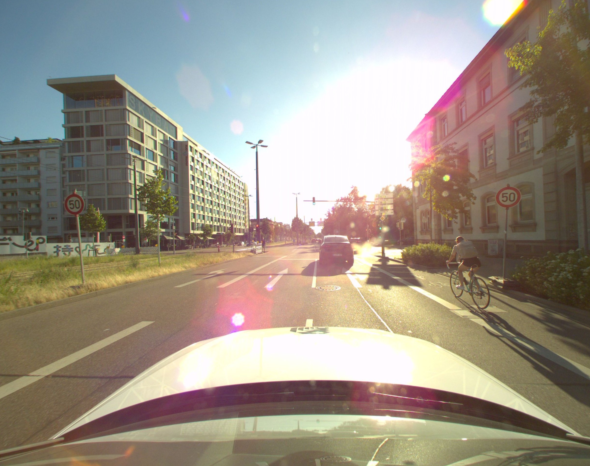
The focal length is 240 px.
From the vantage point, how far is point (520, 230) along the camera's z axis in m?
11.8

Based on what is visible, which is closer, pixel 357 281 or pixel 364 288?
pixel 364 288

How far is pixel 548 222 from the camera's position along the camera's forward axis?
10.2 m

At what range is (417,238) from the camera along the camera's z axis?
80.8 ft

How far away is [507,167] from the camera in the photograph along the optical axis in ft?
41.4

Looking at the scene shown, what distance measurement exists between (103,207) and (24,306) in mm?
57939

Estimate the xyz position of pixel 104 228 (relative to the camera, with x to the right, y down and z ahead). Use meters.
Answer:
(-20.79, -0.43, 26.91)

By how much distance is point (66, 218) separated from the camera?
2265 inches

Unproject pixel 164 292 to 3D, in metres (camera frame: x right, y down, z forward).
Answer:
(-3.90, 1.76, 7.28)

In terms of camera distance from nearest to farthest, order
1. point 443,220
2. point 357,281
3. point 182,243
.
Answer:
point 357,281 < point 443,220 < point 182,243

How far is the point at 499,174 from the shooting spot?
43.3 ft

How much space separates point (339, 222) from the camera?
68.1m

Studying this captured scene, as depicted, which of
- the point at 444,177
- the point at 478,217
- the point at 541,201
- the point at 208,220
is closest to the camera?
the point at 541,201

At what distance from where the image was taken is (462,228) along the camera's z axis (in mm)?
16759

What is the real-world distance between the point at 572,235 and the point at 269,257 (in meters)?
17.8

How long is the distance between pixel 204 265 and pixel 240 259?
490 cm

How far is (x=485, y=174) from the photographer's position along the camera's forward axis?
46.7 ft

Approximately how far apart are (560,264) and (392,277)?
455cm

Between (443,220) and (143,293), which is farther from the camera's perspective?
(443,220)

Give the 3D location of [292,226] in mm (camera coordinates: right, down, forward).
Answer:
(-638, -1669, 62915)

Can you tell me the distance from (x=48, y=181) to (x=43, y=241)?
41309mm

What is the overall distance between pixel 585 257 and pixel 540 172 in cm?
815

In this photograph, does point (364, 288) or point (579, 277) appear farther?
point (364, 288)
